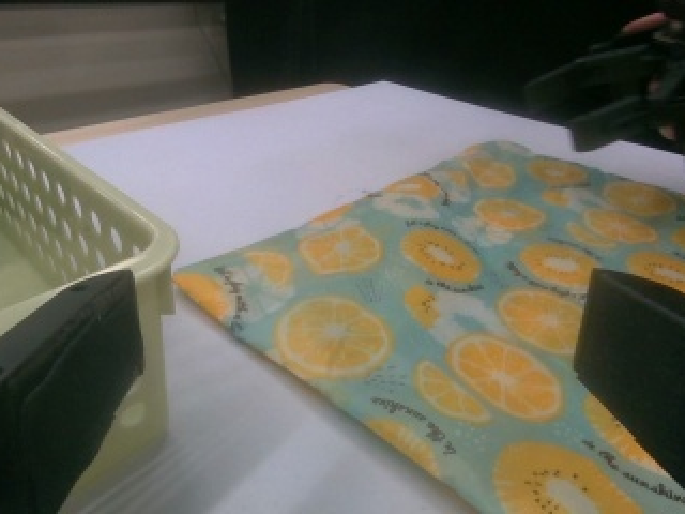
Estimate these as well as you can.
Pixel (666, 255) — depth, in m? 0.314 metres
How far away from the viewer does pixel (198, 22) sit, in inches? 63.4 inches
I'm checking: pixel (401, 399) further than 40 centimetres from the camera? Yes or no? no
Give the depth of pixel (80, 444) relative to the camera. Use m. 0.067 metres
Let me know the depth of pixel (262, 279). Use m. 0.239 metres
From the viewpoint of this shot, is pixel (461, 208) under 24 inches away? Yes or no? yes
